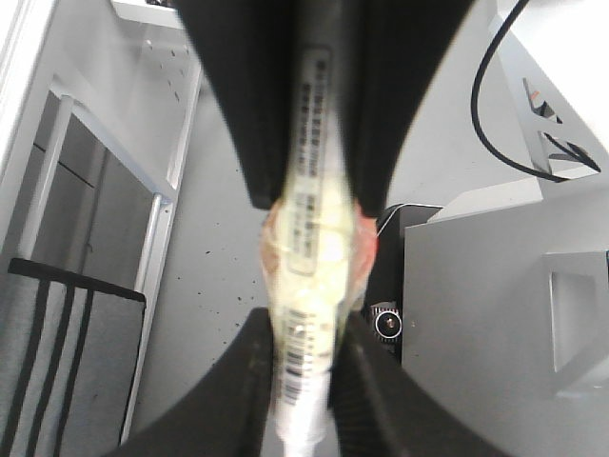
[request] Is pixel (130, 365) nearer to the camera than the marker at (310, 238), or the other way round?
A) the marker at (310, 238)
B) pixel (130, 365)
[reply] A)
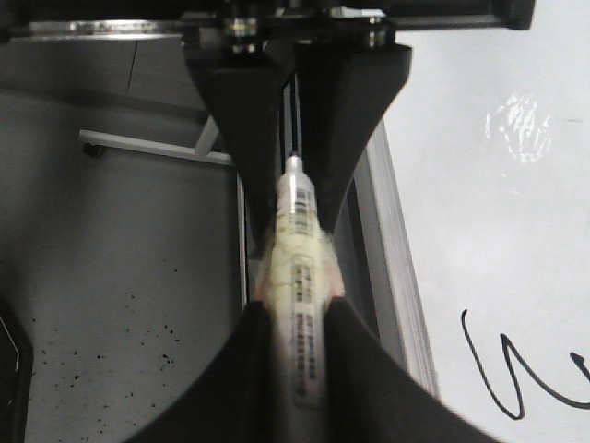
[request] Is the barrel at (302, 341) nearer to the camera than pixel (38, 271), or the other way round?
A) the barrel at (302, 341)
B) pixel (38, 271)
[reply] A)
